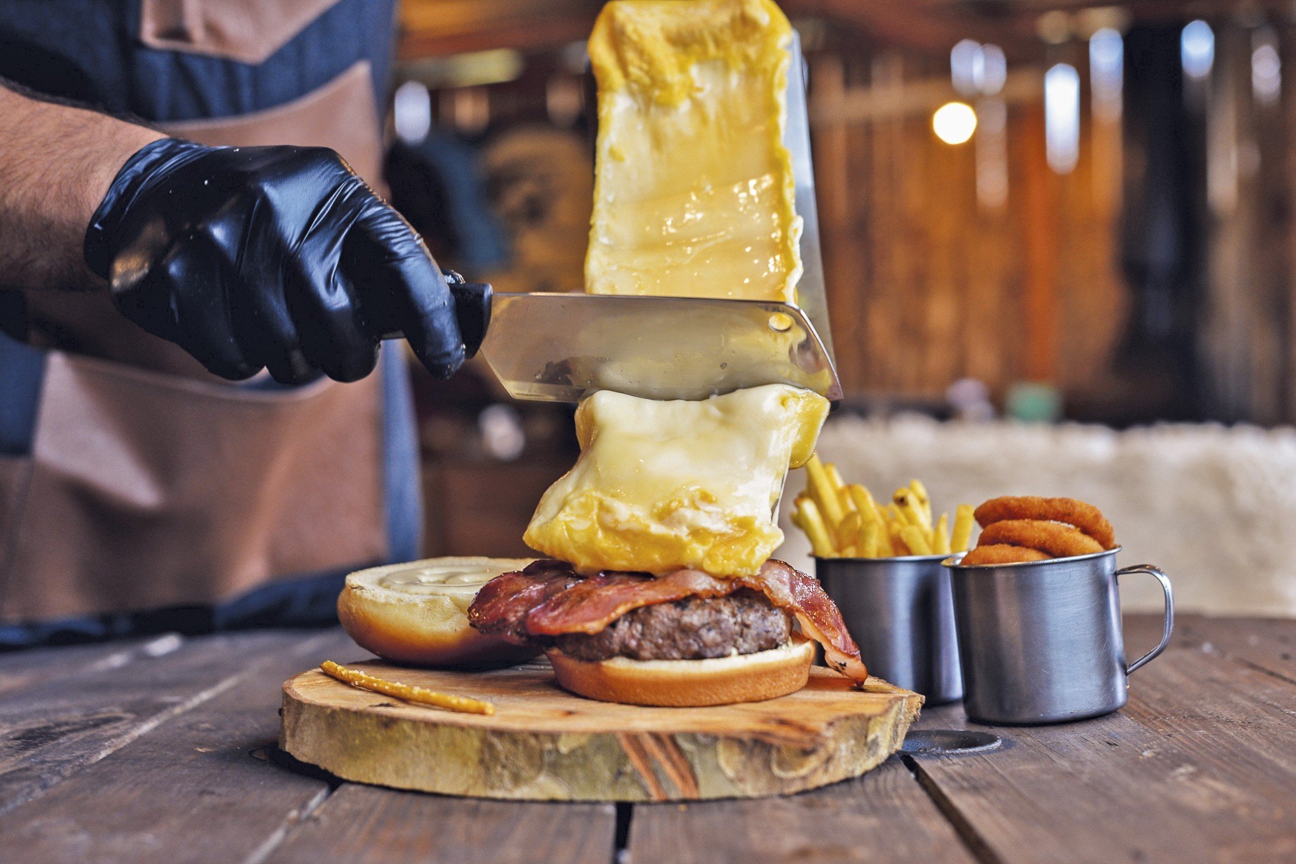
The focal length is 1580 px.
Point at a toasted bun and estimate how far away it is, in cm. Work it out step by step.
Position in the image: (688, 677)
Edges: (559, 682), (807, 671)
Size in the image = sqrt((807 - 559)^2 + (682 - 671)^2) = 248 px
Real size ≈ 10.4 cm
Distance from the camera = focal length * real size / size in the image = 1580 * 10.4 / 248 = 66.3 cm
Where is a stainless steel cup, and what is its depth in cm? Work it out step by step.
Position in the image: (1045, 637)
Edges: (959, 653), (1172, 614)
Size in the image = sqrt((1172 - 959)^2 + (653 - 614)^2) = 217 px
Real size ≈ 9.6 cm
Distance from the camera = focal length * real size / size in the image = 1580 * 9.6 / 217 = 69.9 cm
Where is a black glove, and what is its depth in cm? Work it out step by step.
Position in the image: (267, 263)
Edges: (96, 211), (457, 323)
Size in the image = sqrt((457 - 96)^2 + (323 - 211)^2) = 378 px
Real size ≈ 16.6 cm
Distance from the camera = focal length * real size / size in the image = 1580 * 16.6 / 378 = 69.4 cm
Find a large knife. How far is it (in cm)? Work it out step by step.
Position in the image: (665, 325)
Edges: (494, 368), (821, 279)
Size in the image = sqrt((821 - 494)^2 + (368 - 279)^2) = 339 px
Real size ≈ 15.7 cm
Distance from the camera = focal length * real size / size in the image = 1580 * 15.7 / 339 = 73.2 cm
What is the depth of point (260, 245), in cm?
68.1
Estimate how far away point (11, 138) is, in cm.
77.5
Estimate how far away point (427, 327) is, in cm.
70.2
